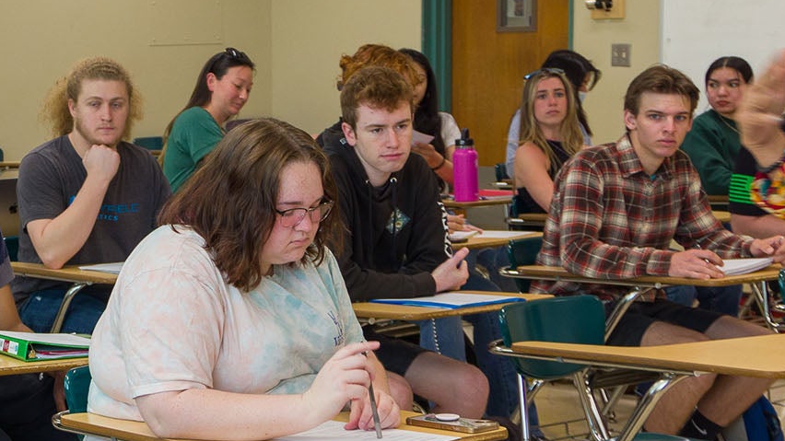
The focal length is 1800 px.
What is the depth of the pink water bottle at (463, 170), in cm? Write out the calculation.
Opposite edges: (464, 128), (466, 202)
Physical size ≈ 32.0 cm
Size in the image = √((466 - 464)² + (202 - 128)²) = 74 px
Depth = focal length · physical size / size in the image = 1800 · 32.0 / 74 = 778.4 cm
